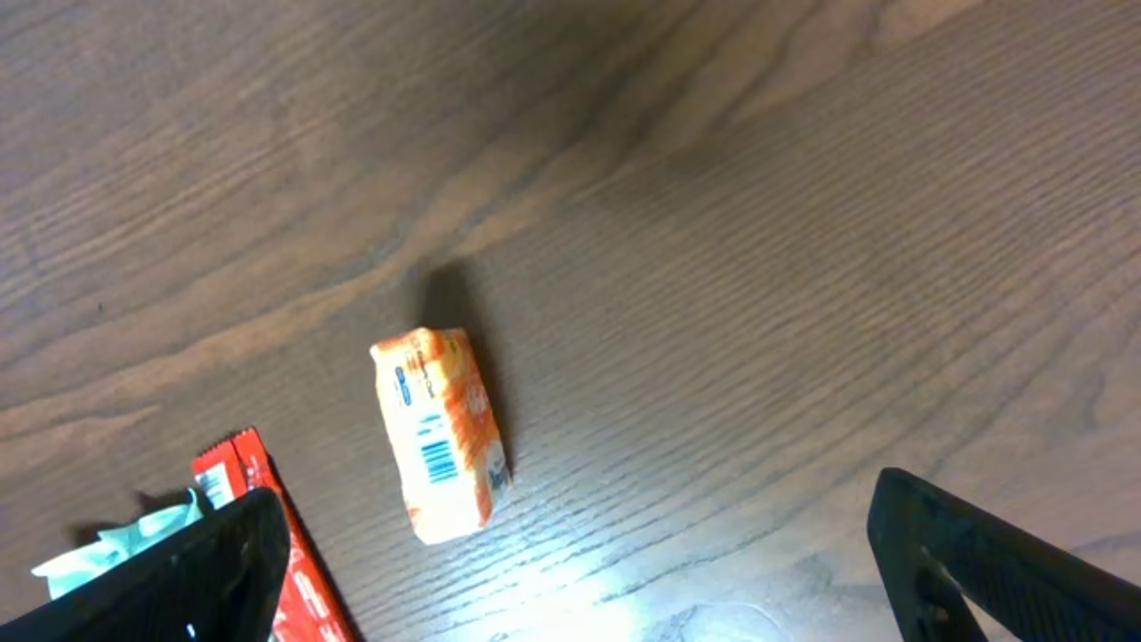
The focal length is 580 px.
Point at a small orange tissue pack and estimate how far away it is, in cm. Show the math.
Location: (441, 427)
Edges: (416, 329), (468, 531)
Span in the image = √((468 - 416)² + (531 - 329)²) = 209 px
Real span ≈ 7.4 cm
Depth = focal length · real span / span in the image = 580 · 7.4 / 209 = 20.5 cm
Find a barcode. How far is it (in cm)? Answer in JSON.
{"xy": [211, 480], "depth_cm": 26.3}
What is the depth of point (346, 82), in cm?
26.5
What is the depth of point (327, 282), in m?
0.26
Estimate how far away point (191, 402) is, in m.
0.27
